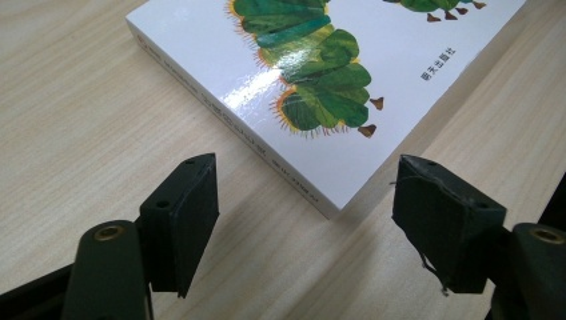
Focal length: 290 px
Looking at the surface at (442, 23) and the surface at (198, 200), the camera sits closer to the surface at (198, 200).
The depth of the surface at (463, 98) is 0.145 meters.
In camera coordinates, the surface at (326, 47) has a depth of 0.131 meters.
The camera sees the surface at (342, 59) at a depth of 0.129 meters.
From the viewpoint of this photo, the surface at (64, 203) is 0.113 meters away.
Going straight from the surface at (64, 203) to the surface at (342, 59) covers 0.129 meters.
